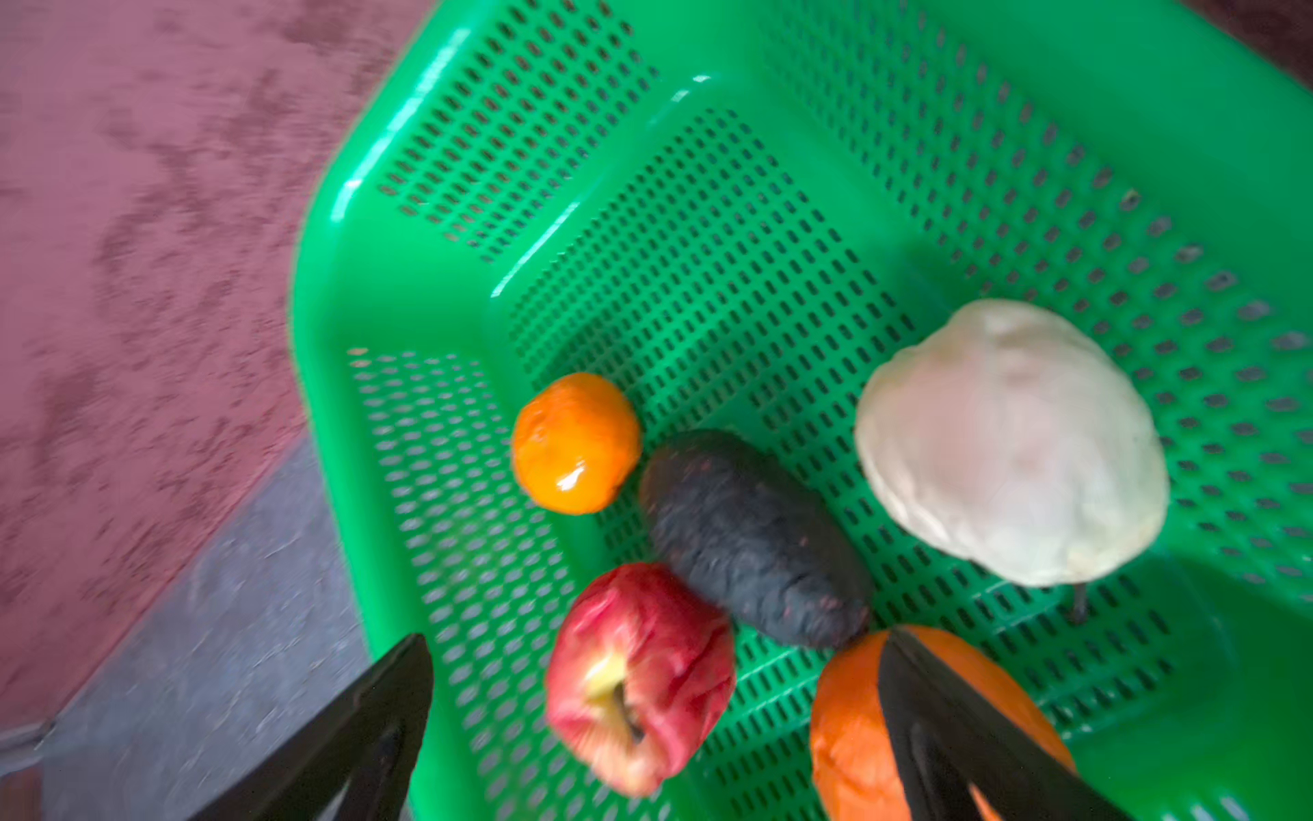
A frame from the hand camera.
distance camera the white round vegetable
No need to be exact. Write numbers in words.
one hundred ten millimetres
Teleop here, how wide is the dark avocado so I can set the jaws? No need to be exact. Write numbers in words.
fifty-one millimetres
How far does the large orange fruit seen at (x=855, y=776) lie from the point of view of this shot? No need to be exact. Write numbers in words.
one hundred thirty-one millimetres
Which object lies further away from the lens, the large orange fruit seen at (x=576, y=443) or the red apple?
the large orange fruit
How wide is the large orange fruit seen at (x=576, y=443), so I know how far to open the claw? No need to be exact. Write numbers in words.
fifty-nine millimetres
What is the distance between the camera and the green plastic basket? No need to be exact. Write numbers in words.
two hundred nineteen millimetres
